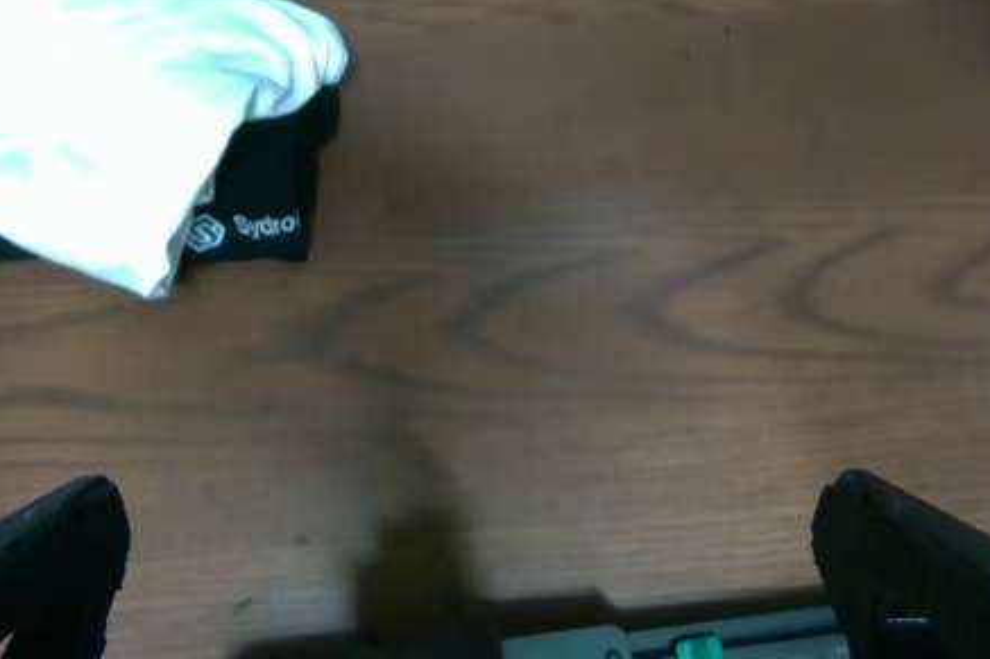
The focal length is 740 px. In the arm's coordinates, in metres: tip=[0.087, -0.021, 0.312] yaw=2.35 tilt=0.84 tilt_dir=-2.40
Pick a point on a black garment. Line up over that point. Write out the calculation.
Black garment: pixel (254, 220)
Where the gripper would land: (444, 541)
Offset right in the picture ≈ -0.112 m
Offset up in the picture ≈ 0.167 m
Picture right, in the arm's axes = (cos(yaw), sin(yaw)) = (cos(2.35), sin(2.35)) = (-0.703, 0.711)
Picture up, in the arm's axes = (-sin(yaw), cos(yaw)) = (-0.711, -0.703)
Move = offset right · picture right + offset up · picture up = -0.112 · (-0.703, 0.711) + 0.167 · (-0.711, -0.703) = (-0.040, -0.197) m
New position = tip + move = (0.087, -0.021) + (-0.040, -0.197) = (0.047, -0.218) m
Length of the move = √((-0.040)² + (-0.197)²) = 0.201 m
Lined up already (within 0.02 m)? 0.201 ≥ 0.02, so no
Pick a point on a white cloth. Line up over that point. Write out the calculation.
White cloth: pixel (39, 134)
Where the gripper would land: (444, 541)
Offset right in the picture ≈ -0.222 m
Offset up in the picture ≈ 0.198 m
Picture right, in the arm's axes = (cos(yaw), sin(yaw)) = (cos(2.35), sin(2.35)) = (-0.703, 0.711)
Picture up, in the arm's axes = (-sin(yaw), cos(yaw)) = (-0.711, -0.703)
Move = offset right · picture right + offset up · picture up = -0.222 · (-0.703, 0.711) + 0.198 · (-0.711, -0.703) = (0.015, -0.297) m
New position = tip + move = (0.087, -0.021) + (0.015, -0.297) = (0.102, -0.318) m
Length of the move = √(0.015² + (-0.297)²) = 0.297 m
Lined up already (within 0.02 m)? 0.297 ≥ 0.02, so no
